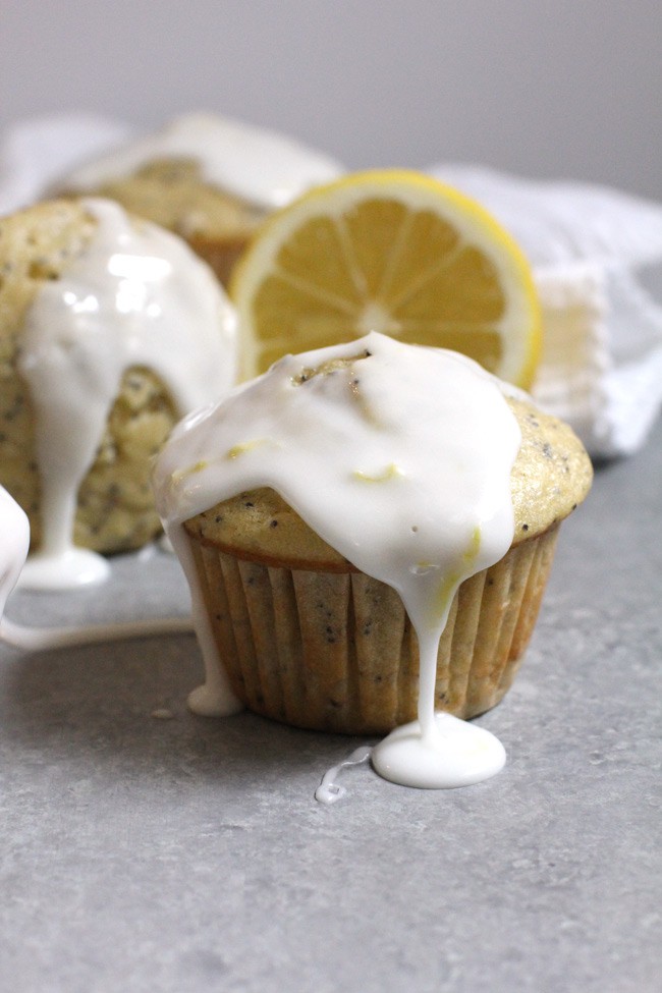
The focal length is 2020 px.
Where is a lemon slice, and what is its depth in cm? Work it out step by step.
Position in the image: (389, 276)
Endpoints: (239, 264), (533, 288)
Apparent size = √((533 − 239)² + (288 − 264)²) = 295 px
Physical size ≈ 6.8 cm
Distance = focal length × physical size / apparent size = 2020 × 6.8 / 295 = 46.6 cm
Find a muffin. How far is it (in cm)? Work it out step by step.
Position in the image: (356, 514)
Endpoints: (198, 624), (567, 429)
Apparent size = √((567 − 198)² + (624 − 429)²) = 417 px
Physical size ≈ 7.0 cm
Distance = focal length × physical size / apparent size = 2020 × 7.0 / 417 = 33.9 cm
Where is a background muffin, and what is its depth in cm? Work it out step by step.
Position in the image: (205, 180)
Endpoints: (58, 184), (339, 170)
Apparent size = √((339 − 58)² + (184 − 170)²) = 281 px
Physical size ≈ 8.1 cm
Distance = focal length × physical size / apparent size = 2020 × 8.1 / 281 = 58.2 cm
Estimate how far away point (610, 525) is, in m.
0.462
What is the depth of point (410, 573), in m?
0.325
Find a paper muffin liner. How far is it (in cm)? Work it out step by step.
Position in the image: (367, 639)
Endpoints: (217, 642), (529, 636)
Apparent size = √((529 − 217)² + (642 − 636)²) = 312 px
Physical size ≈ 5.3 cm
Distance = focal length × physical size / apparent size = 2020 × 5.3 / 312 = 34.3 cm
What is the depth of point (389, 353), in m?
0.346
